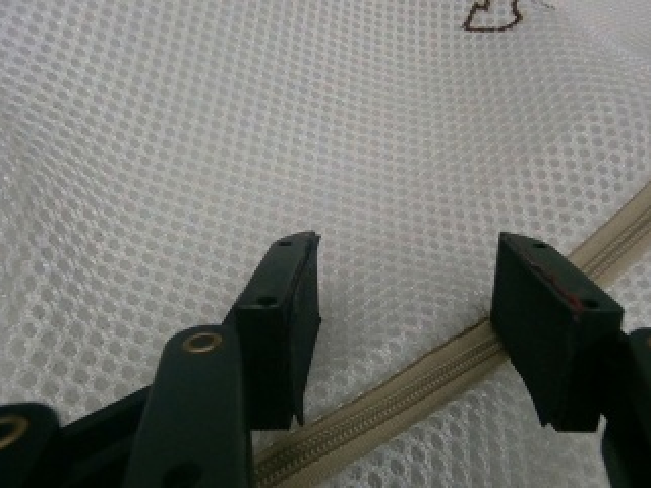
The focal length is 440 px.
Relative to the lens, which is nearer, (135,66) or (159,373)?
(159,373)

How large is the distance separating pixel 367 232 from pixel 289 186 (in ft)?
0.11

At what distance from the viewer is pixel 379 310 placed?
11.2 cm

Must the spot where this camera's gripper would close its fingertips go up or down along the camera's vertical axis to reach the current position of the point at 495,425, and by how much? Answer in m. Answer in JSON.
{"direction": "down", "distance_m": 0.033}

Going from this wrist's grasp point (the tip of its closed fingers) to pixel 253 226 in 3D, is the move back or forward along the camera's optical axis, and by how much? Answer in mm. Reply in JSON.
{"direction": "forward", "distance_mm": 28}

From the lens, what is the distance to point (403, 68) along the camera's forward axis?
0.596 feet

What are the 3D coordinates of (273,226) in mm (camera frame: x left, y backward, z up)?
(16, -141, 5)

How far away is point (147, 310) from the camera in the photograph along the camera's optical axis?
11.1 centimetres

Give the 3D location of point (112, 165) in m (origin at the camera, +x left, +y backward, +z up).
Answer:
(0.063, -0.137, 0.023)

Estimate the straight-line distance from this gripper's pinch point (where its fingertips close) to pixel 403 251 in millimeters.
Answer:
21

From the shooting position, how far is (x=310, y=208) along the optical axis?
148 mm

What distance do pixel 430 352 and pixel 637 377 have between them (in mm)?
45

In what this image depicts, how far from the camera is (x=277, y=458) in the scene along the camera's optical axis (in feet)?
0.29

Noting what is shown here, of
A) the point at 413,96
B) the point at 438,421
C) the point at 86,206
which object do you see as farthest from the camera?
the point at 413,96

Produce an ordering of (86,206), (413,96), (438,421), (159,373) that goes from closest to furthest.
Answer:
(159,373) < (438,421) < (86,206) < (413,96)

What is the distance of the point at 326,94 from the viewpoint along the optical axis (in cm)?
17.4

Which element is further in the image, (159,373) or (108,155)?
(108,155)

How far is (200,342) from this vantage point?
71mm

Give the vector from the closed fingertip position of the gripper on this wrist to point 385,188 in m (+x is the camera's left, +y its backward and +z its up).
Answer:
(-0.002, -0.044, 0.027)

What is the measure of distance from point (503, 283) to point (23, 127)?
13.4 cm

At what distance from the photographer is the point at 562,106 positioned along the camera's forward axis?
0.16 metres

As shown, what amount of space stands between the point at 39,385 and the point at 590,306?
103mm

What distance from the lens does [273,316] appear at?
2.86 inches

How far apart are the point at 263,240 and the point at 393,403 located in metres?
0.07

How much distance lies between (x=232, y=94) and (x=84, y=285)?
92 millimetres

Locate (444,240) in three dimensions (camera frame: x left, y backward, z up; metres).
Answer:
(-0.036, -0.132, 0.001)
